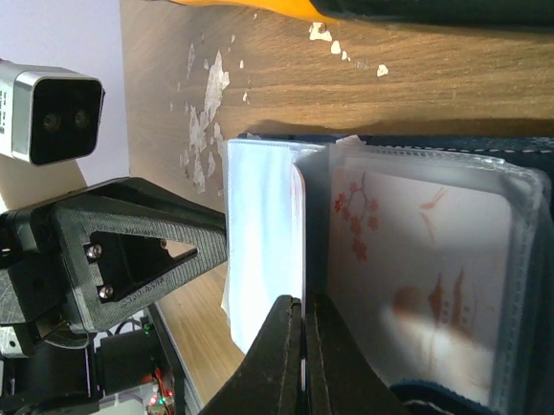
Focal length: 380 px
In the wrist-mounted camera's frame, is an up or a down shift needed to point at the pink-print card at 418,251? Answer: up
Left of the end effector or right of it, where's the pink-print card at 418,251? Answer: right
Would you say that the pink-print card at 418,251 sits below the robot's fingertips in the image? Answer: no
